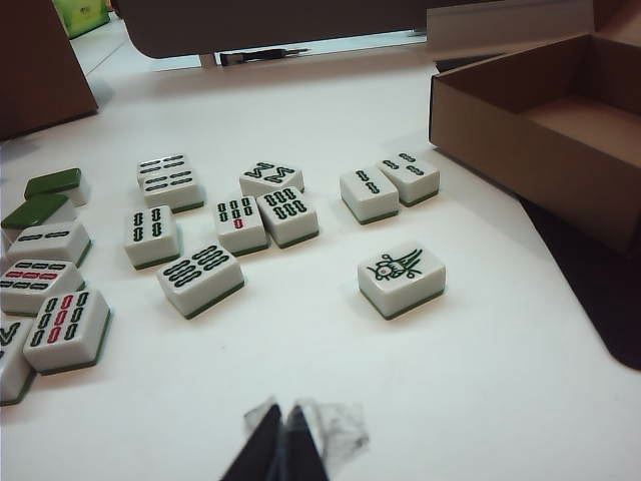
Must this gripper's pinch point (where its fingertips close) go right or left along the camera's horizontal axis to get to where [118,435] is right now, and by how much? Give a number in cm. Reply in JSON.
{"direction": "left", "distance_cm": 9.5}

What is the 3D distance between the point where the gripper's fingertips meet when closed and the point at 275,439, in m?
0.008

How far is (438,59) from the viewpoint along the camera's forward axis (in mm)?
619

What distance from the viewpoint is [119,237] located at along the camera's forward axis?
1.186 feet

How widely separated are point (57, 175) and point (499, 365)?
0.394m

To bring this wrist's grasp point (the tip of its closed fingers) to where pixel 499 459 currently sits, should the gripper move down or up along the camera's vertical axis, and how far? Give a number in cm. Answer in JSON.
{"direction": "down", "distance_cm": 5.6}

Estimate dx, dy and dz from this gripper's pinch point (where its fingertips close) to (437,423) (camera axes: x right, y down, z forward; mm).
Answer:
(60, 47, 119)

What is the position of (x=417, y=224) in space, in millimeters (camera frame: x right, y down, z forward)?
(65, -12, 334)

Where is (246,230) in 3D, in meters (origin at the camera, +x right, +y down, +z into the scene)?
(-0.057, -0.008, 0.316)

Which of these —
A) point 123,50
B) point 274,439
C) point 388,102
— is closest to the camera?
point 274,439

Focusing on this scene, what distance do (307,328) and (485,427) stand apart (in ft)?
0.353

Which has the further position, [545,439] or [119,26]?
[119,26]

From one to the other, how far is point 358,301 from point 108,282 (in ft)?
0.579

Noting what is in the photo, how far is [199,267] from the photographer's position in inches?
11.29

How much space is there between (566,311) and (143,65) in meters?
0.719

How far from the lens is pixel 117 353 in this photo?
268mm

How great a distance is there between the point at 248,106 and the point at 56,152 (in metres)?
0.219

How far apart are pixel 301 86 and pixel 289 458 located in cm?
56.2

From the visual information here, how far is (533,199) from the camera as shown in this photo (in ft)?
1.066

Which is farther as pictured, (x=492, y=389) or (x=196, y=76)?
(x=196, y=76)

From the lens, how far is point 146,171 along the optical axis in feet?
1.303

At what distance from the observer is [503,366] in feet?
0.768

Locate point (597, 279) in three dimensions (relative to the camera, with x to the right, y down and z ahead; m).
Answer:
(0.159, 0.022, 0.272)

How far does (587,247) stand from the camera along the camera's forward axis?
0.294 m

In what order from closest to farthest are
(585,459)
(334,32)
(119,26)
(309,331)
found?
(585,459) < (309,331) < (334,32) < (119,26)

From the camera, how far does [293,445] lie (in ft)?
0.270

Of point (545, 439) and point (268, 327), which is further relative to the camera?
point (268, 327)
